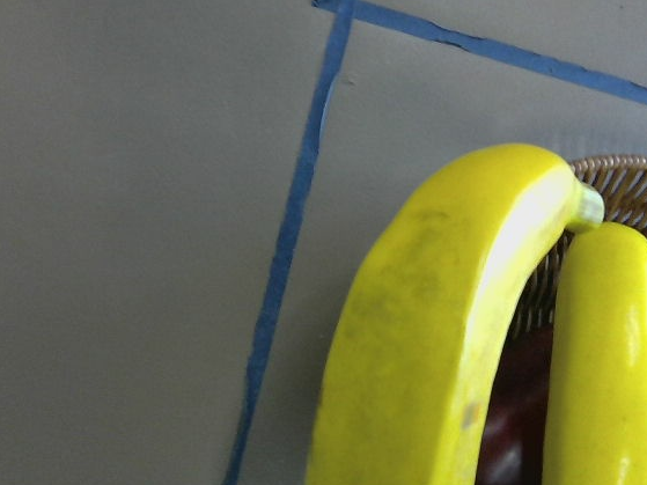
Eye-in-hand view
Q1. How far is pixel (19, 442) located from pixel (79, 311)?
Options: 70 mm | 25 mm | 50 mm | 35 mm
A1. 70 mm

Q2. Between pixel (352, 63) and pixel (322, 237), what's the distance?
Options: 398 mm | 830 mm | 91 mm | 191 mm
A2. 91 mm

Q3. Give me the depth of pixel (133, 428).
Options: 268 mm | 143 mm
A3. 268 mm

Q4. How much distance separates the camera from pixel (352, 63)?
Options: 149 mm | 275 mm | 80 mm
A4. 275 mm

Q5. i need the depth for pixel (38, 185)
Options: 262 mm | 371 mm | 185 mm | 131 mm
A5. 262 mm

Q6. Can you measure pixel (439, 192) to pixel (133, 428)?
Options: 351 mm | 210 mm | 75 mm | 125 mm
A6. 210 mm

